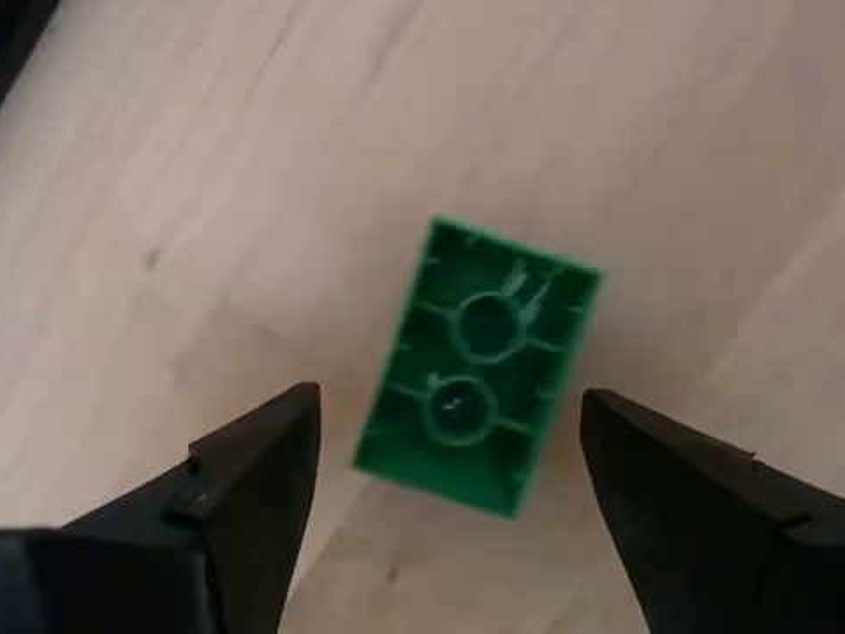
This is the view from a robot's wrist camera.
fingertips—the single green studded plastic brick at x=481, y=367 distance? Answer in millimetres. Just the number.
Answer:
13
